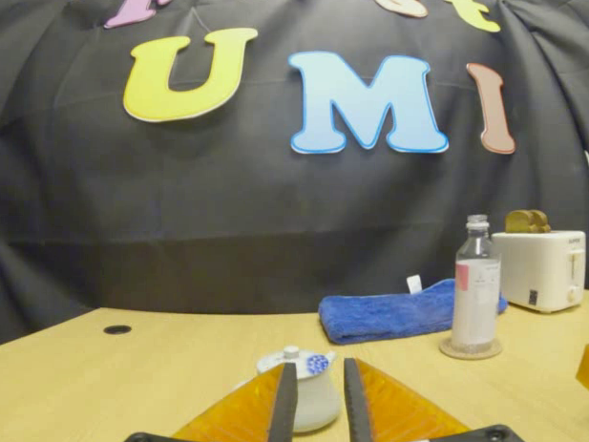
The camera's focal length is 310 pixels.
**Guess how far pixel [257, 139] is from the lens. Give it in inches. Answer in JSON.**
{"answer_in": 26.1}

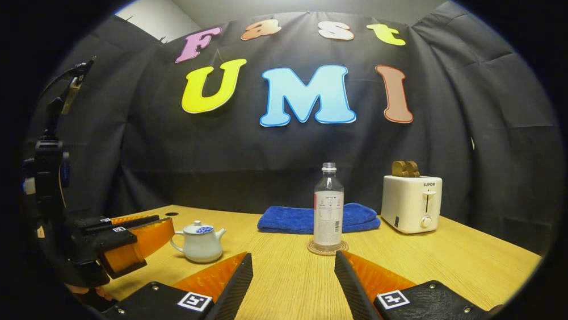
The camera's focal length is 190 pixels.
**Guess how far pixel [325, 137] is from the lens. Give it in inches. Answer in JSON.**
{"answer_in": 24.5}

